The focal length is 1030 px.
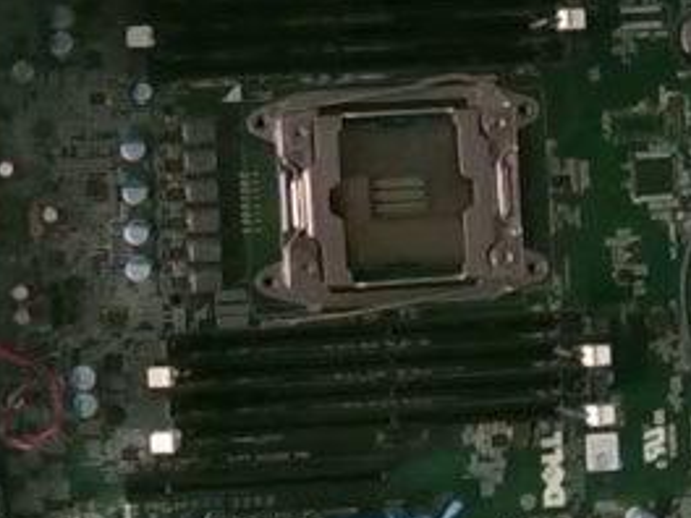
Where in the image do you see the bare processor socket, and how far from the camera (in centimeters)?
(404, 197), 36.4 centimeters

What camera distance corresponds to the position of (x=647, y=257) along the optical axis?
1.252 ft

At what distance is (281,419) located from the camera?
36.4cm

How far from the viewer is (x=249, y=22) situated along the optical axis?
0.35 metres

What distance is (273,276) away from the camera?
361mm

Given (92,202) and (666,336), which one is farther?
(666,336)

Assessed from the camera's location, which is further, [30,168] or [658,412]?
[658,412]

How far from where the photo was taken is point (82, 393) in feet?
1.14

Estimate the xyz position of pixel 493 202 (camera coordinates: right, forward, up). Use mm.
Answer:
(51, 368, 20)

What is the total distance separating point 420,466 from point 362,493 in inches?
0.88

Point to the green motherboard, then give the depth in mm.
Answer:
(642, 187), 379 mm

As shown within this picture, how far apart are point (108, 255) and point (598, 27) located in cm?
19.1

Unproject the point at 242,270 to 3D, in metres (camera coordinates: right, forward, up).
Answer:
(-0.037, 0.360, -0.004)

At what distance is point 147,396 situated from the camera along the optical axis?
14.03 inches

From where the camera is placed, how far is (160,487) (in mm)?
355

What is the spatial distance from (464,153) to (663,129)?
0.242ft

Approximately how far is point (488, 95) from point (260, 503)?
0.534ft

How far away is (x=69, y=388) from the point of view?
354 mm
